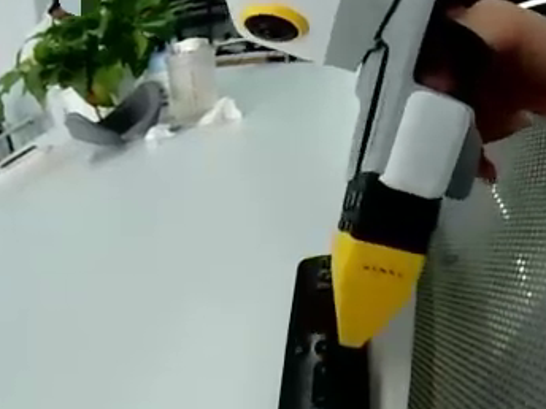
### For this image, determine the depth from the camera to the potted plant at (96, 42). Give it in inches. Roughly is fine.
18 inches

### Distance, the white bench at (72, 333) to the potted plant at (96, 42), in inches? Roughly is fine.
19 inches

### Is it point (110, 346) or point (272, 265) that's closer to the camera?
point (110, 346)

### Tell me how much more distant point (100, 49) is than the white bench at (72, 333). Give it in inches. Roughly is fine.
11 inches

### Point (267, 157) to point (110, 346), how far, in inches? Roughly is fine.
10 inches

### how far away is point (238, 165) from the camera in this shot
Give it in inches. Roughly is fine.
14 inches

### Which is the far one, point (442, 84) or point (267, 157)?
point (267, 157)

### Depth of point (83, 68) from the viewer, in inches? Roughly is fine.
18 inches

